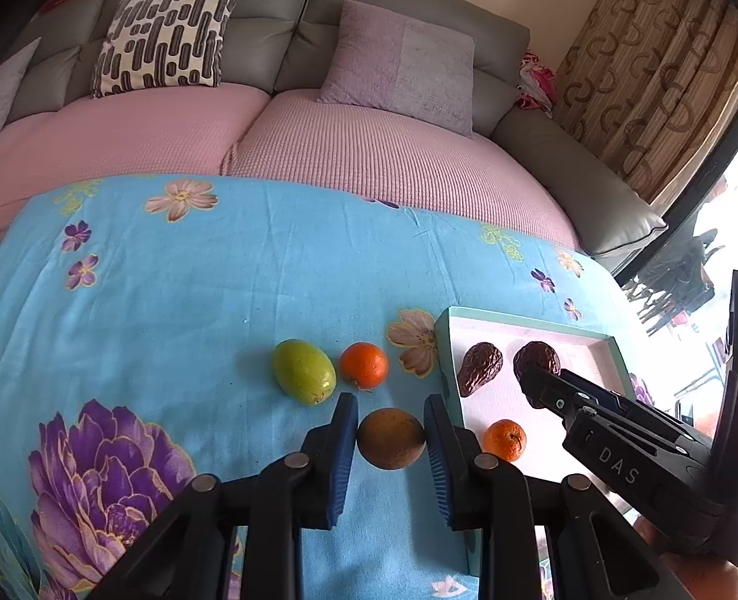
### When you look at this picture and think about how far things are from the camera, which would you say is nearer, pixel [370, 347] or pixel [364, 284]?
pixel [370, 347]

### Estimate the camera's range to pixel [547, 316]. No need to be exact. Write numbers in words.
thirty-seven centimetres

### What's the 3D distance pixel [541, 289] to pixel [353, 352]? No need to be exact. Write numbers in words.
thirty-two centimetres

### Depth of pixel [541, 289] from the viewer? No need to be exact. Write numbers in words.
forty centimetres

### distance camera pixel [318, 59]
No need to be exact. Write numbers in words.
sixty-eight centimetres

